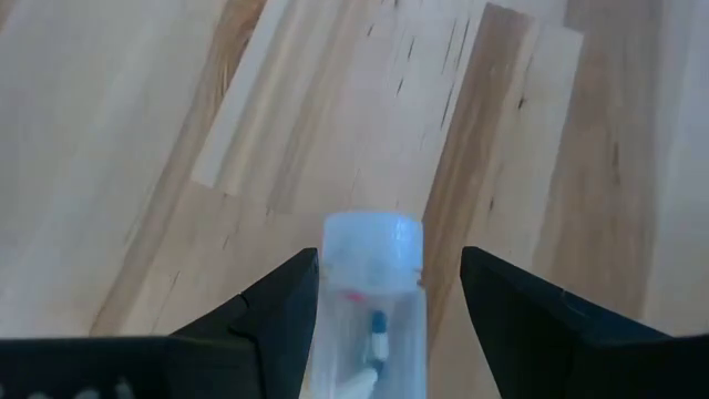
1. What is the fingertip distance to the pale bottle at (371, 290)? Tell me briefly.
Measured from the fingertips, the pale bottle at (371, 290) is 0.012 metres away.
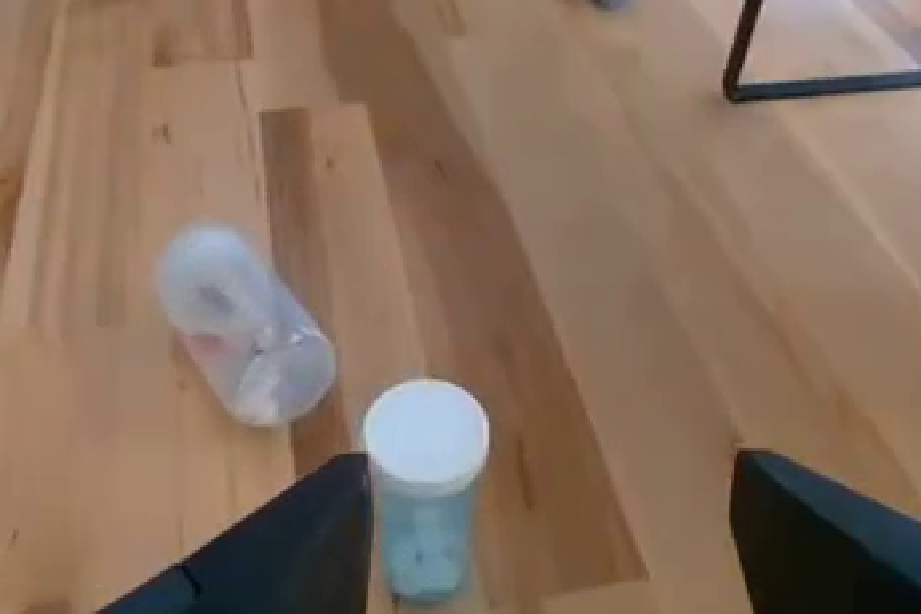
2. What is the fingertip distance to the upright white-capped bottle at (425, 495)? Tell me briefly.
Measured from the fingertips, the upright white-capped bottle at (425, 495) is 0.077 metres away.
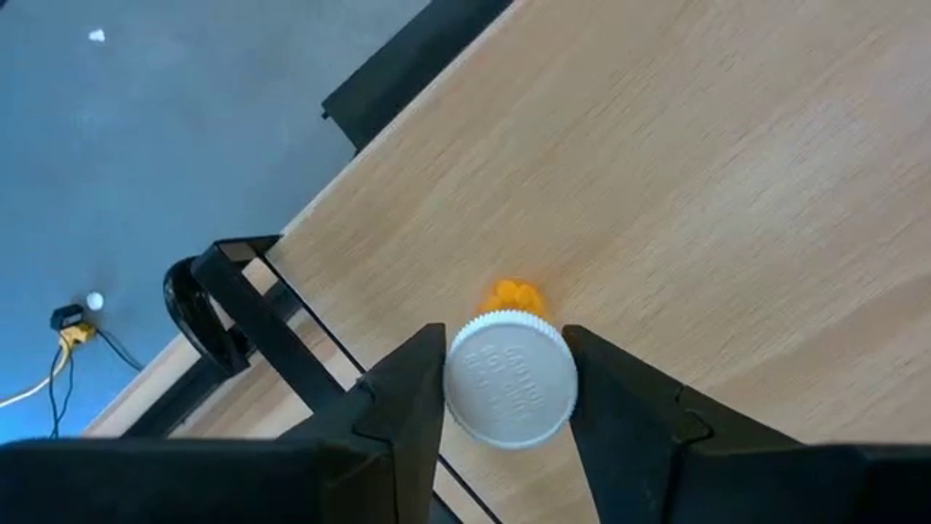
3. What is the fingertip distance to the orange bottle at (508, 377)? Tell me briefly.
Measured from the fingertips, the orange bottle at (508, 377) is 0.020 metres away.
